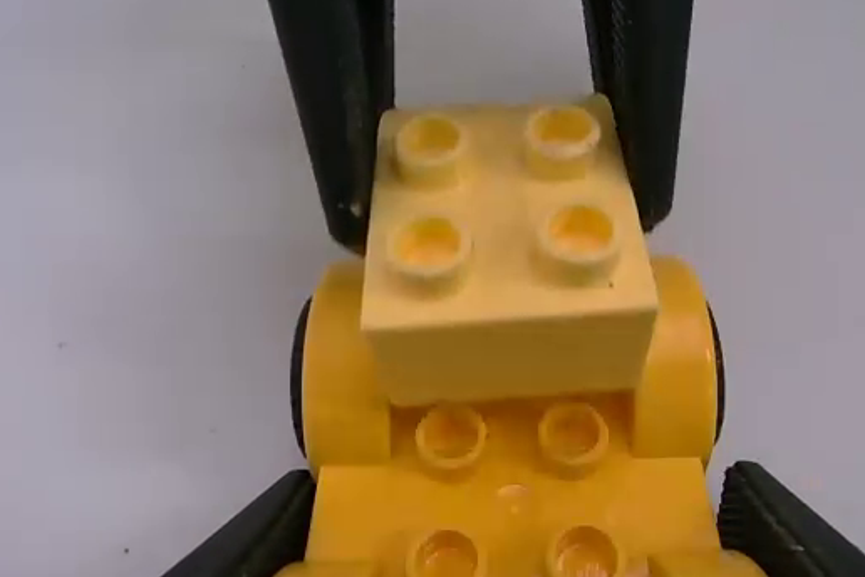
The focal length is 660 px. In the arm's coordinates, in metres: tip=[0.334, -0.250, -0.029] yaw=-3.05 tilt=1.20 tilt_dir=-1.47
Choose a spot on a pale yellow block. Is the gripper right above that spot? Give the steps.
Pale yellow block: at (508, 203)
Where the gripper would land: (522, 505)
Gap right in the image ~ 0.000 m
Gap up in the image ~ 0.021 m
Image right, in the arm's axes = (cos(yaw), sin(yaw)) = (cos(-3.05), sin(-3.05)) = (-0.996, -0.091)
Image up, in the arm's axes = (-sin(yaw), cos(yaw)) = (0.091, -0.996)
Move = gap right * image right + gap up * image up = 0.000 * (-0.996, -0.091) + 0.021 * (0.091, -0.996) = (0.002, -0.021) m
Goal = tip + move = (0.334, -0.250) + (0.002, -0.021) = (0.336, -0.271) m
Length of the move = sqrt(0.002**2 + (-0.021)**2) = 0.021 m
Lined up (within 0.02 m)? 0.021 >= 0.02, so no
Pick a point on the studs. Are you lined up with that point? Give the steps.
Studs: at (453, 435)
Where the gripper would land: (522, 505)
Gap right in the image ~ -0.009 m
Gap up in the image ~ 0.003 m
Image right, in the arm's axes = (cos(yaw), sin(yaw)) = (cos(-3.05), sin(-3.05)) = (-0.996, -0.091)
Image up, in the arm's axes = (-sin(yaw), cos(yaw)) = (0.091, -0.996)
Move = gap right * image right + gap up * image up = -0.009 * (-0.996, -0.091) + 0.003 * (0.091, -0.996) = (0.009, -0.002) m
Goal = tip + move = (0.334, -0.250) + (0.009, -0.002) = (0.343, -0.252) m
Length of the move = sqrt(0.009**2 + (-0.002)**2) = 0.009 m
Lined up (within 0.02 m)? 0.009 < 0.02, so yes
